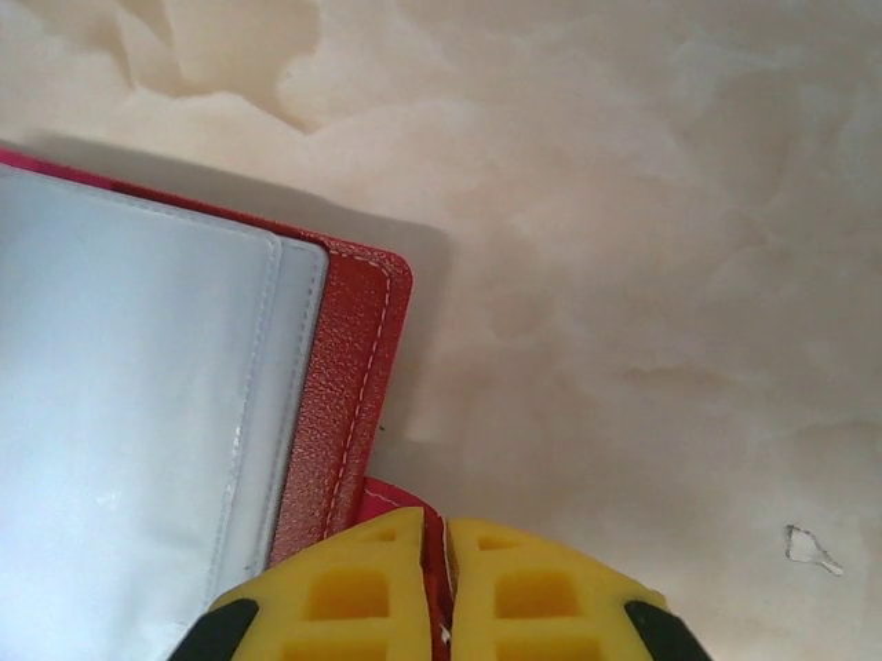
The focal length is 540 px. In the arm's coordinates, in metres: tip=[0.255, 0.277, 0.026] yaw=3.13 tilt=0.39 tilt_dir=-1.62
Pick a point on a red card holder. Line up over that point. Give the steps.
Red card holder: pixel (365, 296)
Going straight down, the gripper lands at: (442, 500)
Offset right in the picture ≈ -0.013 m
Offset up in the picture ≈ 0.042 m
Picture right, in the arm's axes = (cos(yaw), sin(yaw)) = (cos(3.13), sin(3.13)) = (-1.000, 0.012)
Picture up, in the arm's axes = (-sin(yaw), cos(yaw)) = (-0.012, -1.000)
Move = offset right × picture right + offset up × picture up = -0.013 × (-1.000, 0.012) + 0.042 × (-0.012, -1.000) = (0.012, -0.042) m
Target = tip + move = (0.255, 0.277) + (0.012, -0.042) = (0.267, 0.235) m
Length of the move = √(0.012² + (-0.042)²) = 0.044 m
Lined up before the move (within 0.02 m)? 0.044 ≥ 0.02, so no
